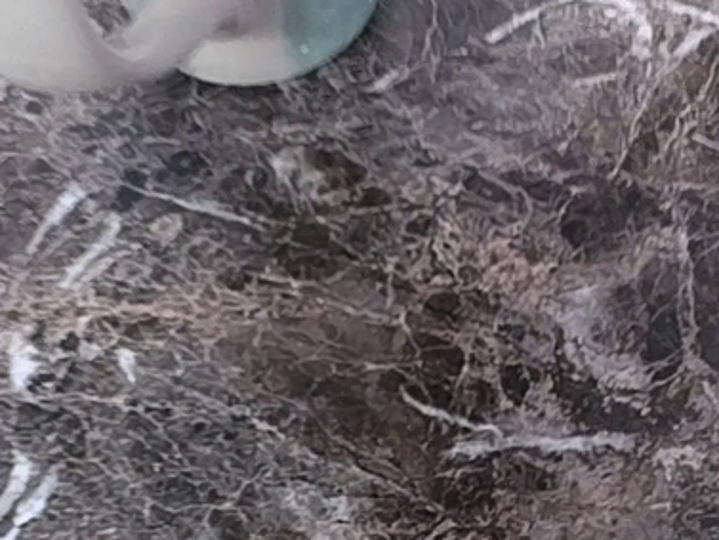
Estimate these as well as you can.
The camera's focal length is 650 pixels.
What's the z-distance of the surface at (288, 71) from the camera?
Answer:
17.5cm
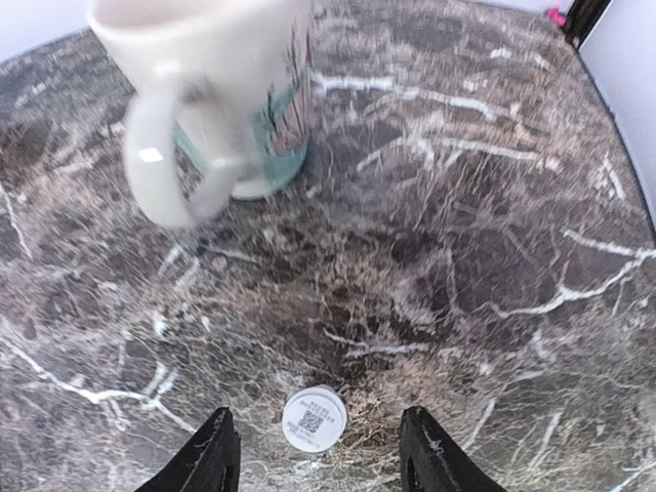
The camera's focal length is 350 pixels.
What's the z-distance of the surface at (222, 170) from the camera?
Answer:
16.6cm
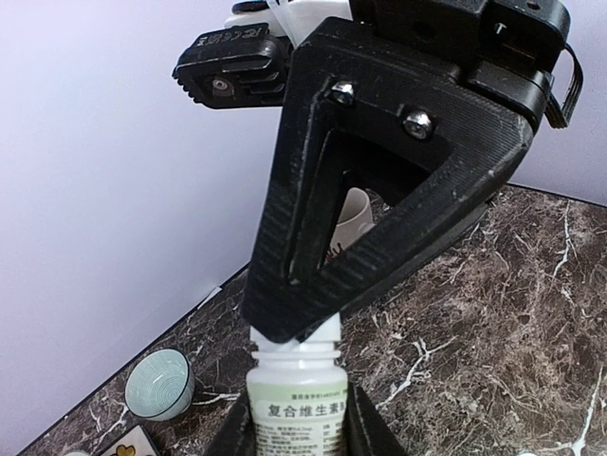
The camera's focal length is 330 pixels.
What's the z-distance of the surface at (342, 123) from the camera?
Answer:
8.7cm
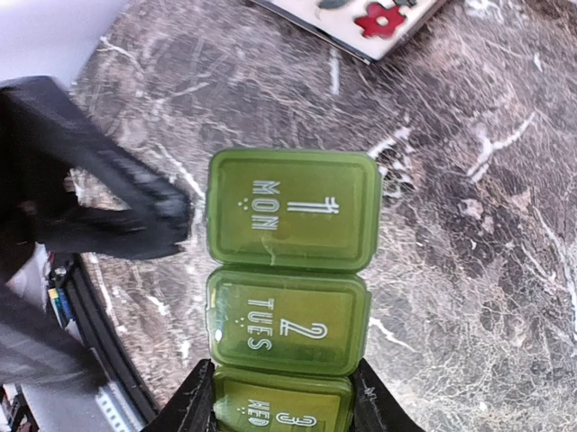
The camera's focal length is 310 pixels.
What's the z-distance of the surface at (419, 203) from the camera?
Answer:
18.3cm
